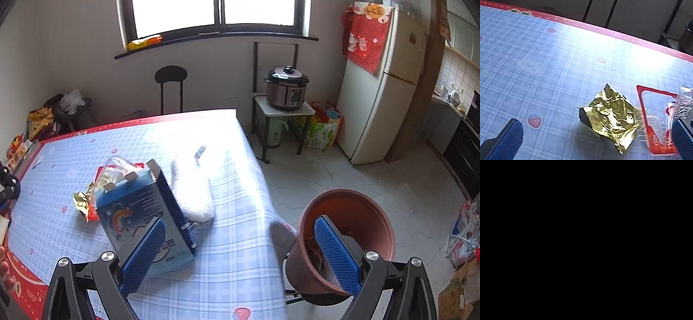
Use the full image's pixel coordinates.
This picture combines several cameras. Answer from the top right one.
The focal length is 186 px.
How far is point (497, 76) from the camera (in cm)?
37.0
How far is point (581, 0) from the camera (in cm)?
134.6
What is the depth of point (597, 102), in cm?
37.4
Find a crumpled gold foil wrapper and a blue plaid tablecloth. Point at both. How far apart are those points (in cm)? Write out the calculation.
Crumpled gold foil wrapper: at (610, 117), depth ≈ 36.0 cm
Blue plaid tablecloth: at (492, 81), depth ≈ 35.8 cm
Difference across the image ≈ 26.3 cm
Depth difference = 36.0 - 35.8 = 0.2 cm
Straight-line distance = sqrt(difference across the image^2 + depth difference^2) = sqrt(26.3^2 + 0.2^2) = 26.3 cm
